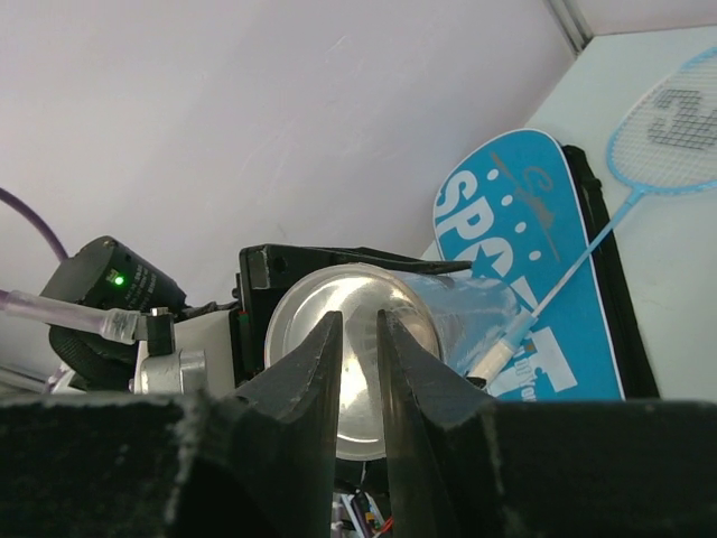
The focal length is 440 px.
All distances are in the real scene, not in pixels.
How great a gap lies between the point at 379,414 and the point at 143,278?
0.527ft

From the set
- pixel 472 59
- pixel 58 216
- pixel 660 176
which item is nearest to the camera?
pixel 660 176

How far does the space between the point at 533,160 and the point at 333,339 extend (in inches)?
25.86

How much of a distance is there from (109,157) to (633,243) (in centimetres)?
69.1

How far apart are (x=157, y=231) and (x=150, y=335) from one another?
0.56m

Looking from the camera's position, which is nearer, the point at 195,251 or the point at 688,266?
the point at 688,266

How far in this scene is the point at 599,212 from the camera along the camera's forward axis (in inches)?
22.42

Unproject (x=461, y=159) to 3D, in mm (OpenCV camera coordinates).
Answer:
(184, -211, 825)

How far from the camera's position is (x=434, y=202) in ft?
2.75

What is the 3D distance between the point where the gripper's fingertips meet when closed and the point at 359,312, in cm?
0.7

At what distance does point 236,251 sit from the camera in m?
0.73

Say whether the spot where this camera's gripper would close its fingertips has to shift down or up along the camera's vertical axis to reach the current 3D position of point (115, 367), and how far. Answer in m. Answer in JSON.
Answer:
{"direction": "down", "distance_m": 0.036}

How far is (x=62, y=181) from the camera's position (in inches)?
23.12

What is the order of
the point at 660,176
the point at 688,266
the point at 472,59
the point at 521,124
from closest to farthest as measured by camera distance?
the point at 688,266
the point at 660,176
the point at 472,59
the point at 521,124

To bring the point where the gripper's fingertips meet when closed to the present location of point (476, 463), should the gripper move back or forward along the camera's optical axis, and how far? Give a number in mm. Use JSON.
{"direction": "back", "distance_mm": 111}

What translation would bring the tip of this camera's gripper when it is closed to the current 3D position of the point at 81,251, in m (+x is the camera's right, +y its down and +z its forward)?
(-0.161, -0.028, 0.099)

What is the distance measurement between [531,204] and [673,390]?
31.9 cm

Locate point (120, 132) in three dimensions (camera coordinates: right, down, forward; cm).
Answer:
(-33.2, -18.9, 59.2)

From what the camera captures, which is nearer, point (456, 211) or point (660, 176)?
point (660, 176)

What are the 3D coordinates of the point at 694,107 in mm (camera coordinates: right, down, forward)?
(419, -208, 549)

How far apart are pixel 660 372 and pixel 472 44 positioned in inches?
23.13

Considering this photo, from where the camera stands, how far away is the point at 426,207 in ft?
2.75

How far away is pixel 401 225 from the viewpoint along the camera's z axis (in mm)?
833

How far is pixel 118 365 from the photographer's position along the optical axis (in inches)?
9.46

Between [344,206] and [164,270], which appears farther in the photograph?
[344,206]

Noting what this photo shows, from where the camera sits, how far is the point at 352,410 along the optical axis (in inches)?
6.12

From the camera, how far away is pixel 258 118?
0.66 metres
